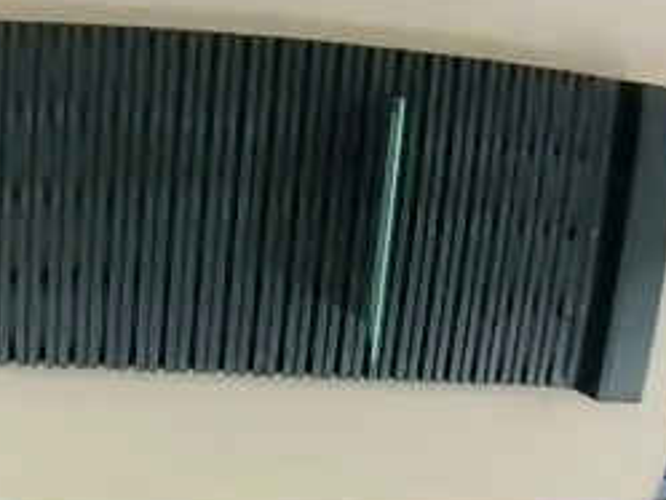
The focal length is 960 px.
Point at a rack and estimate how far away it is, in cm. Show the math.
Location: (89, 199)
Edges: (211, 373), (223, 34)
Apparent size = sqrt((223 - 211)**2 + (373 - 34)**2) = 339 px
Physical size ~ 17.6 cm
Distance from the camera = focal length * physical size / apparent size = 960 * 17.6 / 339 = 49.8 cm
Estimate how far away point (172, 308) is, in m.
0.496
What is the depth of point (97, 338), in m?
0.496
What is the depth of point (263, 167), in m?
0.481
